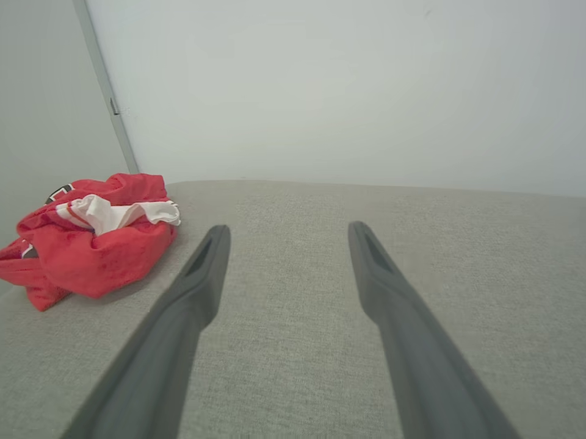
1. In this image, is the garment at (86,243) over 20 centimeters away from the camera?
yes
2. Work out how far the surface at (250,78) is from the camera's viewpoint. Use centimetres.
60.4
3. Tell me how far into the scene the surface at (528,218) sits, measured from the camera. Use centimetres.
35.7
4. Tell me the distance from the viewpoint to the surface at (165,371). Use centimetres.
6.3
5. Say which is more distant from the camera: the surface at (569,56) or the surface at (167,329).
surface at (569,56)
6. Judging by depth only, is the surface at (143,42) nearer to the viewer than the surface at (199,285)?
no
